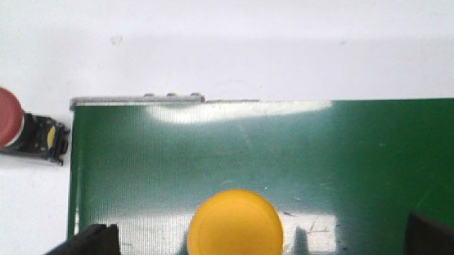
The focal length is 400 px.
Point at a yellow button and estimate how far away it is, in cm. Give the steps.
Location: (236, 229)
Endpoints: (187, 239), (282, 239)
Span in pixels = 282 - 187 = 95 px
Real span ≈ 3.7 cm
Depth = focal length · real span / span in pixels = 400 · 3.7 / 95 = 15.6 cm
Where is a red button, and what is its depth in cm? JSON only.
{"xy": [11, 112], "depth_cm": 22.9}
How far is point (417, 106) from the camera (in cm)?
24.7
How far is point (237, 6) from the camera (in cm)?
32.7
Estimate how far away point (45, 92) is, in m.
0.305
